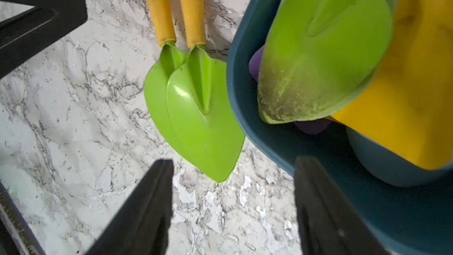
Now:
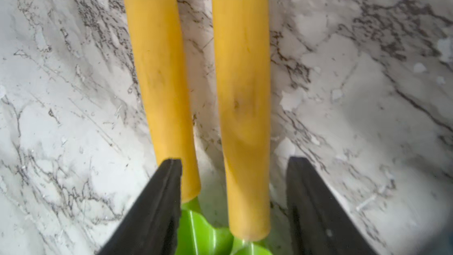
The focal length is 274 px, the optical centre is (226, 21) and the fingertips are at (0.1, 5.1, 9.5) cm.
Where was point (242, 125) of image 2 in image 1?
out of view
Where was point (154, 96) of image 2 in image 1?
out of view
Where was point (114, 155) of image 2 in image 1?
[138, 55]
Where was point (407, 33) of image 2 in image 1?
out of view
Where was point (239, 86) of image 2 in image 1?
out of view
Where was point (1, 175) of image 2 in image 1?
[75, 93]
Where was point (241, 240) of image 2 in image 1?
[192, 45]
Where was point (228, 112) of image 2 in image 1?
out of view
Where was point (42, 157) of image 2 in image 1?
[99, 72]
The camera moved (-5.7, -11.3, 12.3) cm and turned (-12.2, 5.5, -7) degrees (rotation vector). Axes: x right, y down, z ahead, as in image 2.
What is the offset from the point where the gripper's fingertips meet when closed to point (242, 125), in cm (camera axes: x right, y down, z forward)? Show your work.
Same point in image 1: out of view, so can't triangulate
Depth by eye ≈ 10.9 cm
Right of the camera ≈ 0.7 cm
Down from the camera ≈ 3.8 cm
Offset = (right, down, depth) − fingertips = (0.7, 3.8, 10.9) − (0.1, 5.1, 9.5) = (0.6, -1.3, 1.4) cm
If I closed now, would that point be between the fingertips? no
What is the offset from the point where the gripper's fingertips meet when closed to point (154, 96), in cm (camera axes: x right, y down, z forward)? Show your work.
Same point in image 1: out of view, so can't triangulate
Depth by eye ≈ 11.8 cm
Right of the camera ≈ -3.1 cm
Down from the camera ≈ 3.0 cm
Offset = (right, down, depth) − fingertips = (-3.1, 3.0, 11.8) − (0.1, 5.1, 9.5) = (-3.2, -2.1, 2.3) cm
If I closed now, would that point be between the fingertips? no
